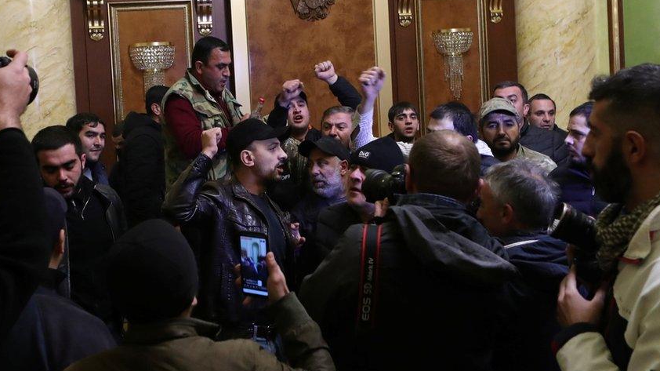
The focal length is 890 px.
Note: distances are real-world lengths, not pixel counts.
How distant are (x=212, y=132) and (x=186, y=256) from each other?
2236 mm

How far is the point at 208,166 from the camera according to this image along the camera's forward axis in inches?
158

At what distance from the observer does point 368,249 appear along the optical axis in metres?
2.43

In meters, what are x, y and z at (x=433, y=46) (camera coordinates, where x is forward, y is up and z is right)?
(8.64, 1.36, 1.02)

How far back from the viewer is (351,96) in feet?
19.9

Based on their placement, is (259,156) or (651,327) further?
(259,156)

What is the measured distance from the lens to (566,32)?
26.4 feet

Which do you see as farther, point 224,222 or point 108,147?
point 108,147

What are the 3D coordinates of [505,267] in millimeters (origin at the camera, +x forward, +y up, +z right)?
(2419, -225, 482)

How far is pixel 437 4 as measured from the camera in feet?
28.4

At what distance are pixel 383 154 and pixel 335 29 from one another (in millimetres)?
4453

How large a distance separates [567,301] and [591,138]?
0.38 m

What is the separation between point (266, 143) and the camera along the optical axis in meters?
4.21

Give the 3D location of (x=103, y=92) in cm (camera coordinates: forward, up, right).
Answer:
(818, 85, -209)

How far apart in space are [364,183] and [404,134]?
8.97 ft

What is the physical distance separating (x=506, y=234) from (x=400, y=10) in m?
6.01

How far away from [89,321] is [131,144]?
307cm

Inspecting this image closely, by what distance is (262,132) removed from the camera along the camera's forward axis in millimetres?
4234

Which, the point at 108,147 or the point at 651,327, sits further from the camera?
the point at 108,147

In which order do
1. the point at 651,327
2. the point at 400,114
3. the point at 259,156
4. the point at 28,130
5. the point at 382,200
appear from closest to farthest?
the point at 651,327
the point at 382,200
the point at 259,156
the point at 400,114
the point at 28,130

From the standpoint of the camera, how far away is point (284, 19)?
8557 millimetres

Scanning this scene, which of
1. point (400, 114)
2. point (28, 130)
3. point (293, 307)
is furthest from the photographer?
point (28, 130)

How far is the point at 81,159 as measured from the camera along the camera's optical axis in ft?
14.6
